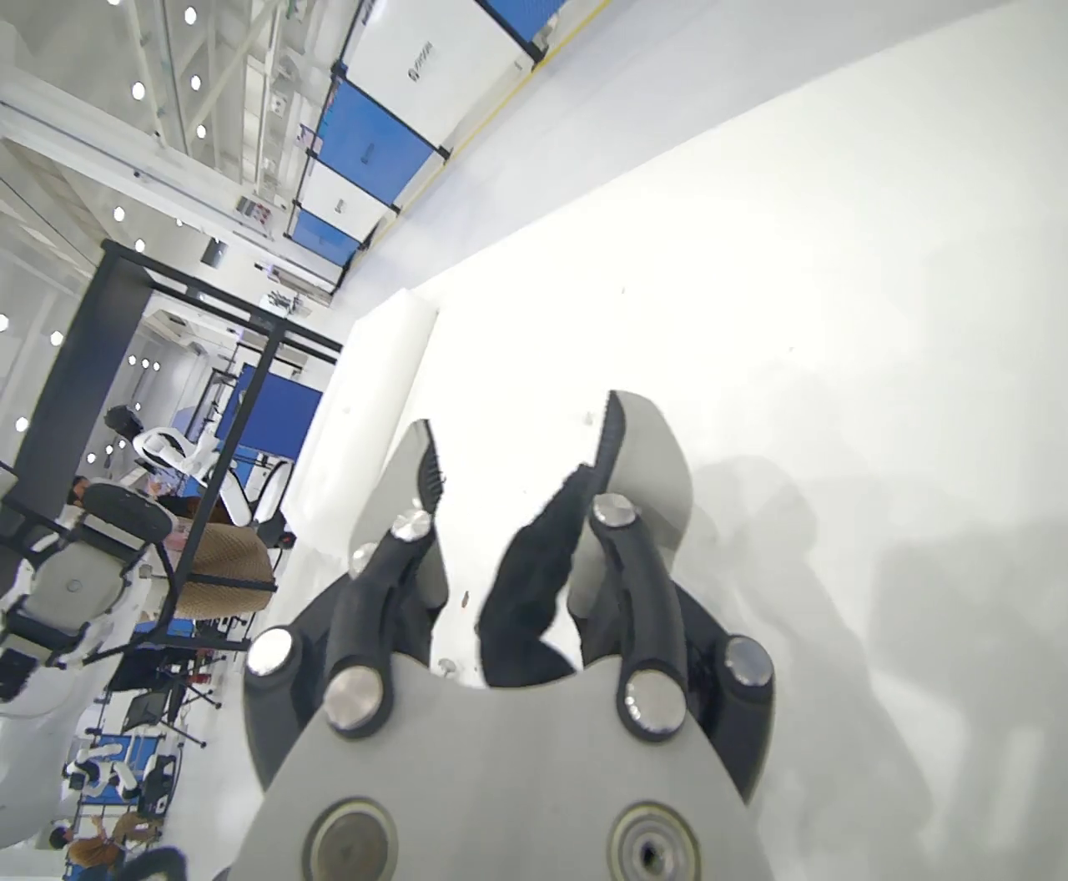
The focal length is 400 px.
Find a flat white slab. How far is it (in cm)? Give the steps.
Location: (376, 402)
Edges: (308, 546), (408, 291)
Size in the image = √((408 - 308)² + (546 - 291)²) = 274 px
Actual size ≈ 29.3 cm
Depth = focal length · actual size / size in the image = 400 · 29.3 / 274 = 42.8 cm
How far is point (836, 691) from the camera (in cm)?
10.6
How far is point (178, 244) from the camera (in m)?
4.533
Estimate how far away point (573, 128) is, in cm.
183.8
